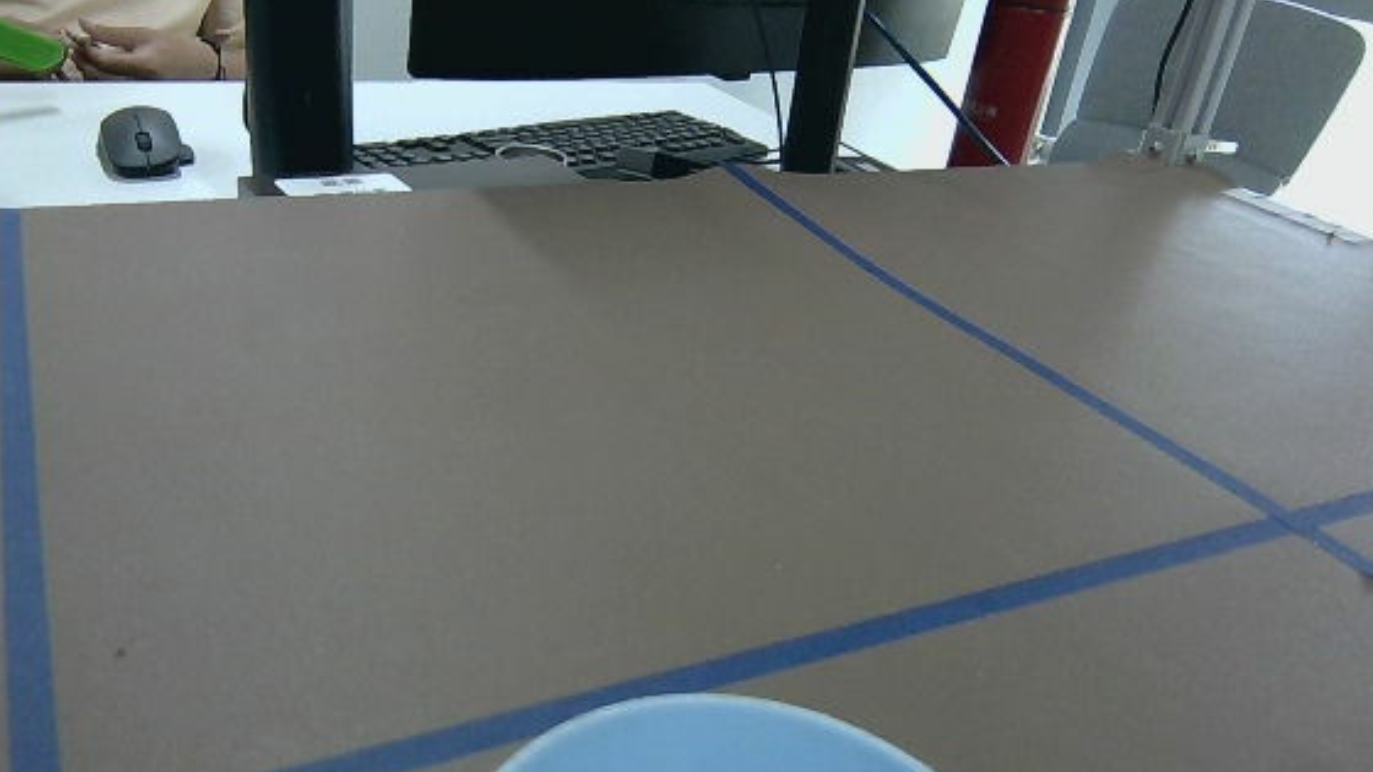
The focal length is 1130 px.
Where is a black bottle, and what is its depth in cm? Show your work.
Pixel: (297, 23)
Edges: (247, 39), (352, 37)
Apparent size = sqrt((352 - 247)^2 + (39 - 37)^2) = 105 px
True size: about 6.8 cm
Depth = focal length * true size / apparent size = 1130 * 6.8 / 105 = 73.2 cm
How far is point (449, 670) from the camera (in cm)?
29.1
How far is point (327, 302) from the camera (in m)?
0.48
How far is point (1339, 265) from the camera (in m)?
0.69
